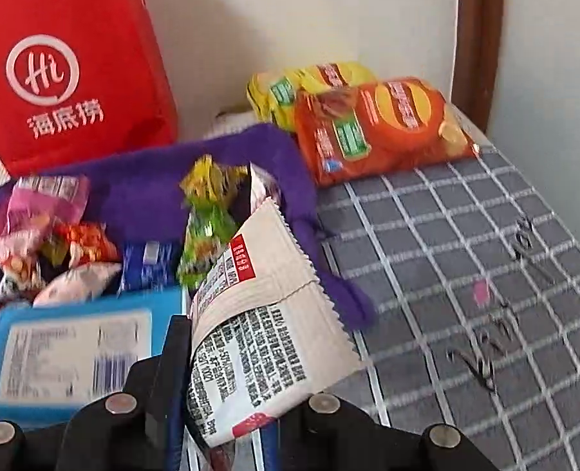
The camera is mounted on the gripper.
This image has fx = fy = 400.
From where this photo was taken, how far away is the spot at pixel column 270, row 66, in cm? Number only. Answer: 51.9
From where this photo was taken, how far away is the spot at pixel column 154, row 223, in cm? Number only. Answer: 37.1
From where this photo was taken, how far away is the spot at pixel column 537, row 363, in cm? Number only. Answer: 25.2
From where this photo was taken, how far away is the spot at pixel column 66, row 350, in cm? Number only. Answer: 21.8
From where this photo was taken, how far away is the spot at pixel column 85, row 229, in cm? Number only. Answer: 33.1
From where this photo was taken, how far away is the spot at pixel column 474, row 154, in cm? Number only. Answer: 40.9
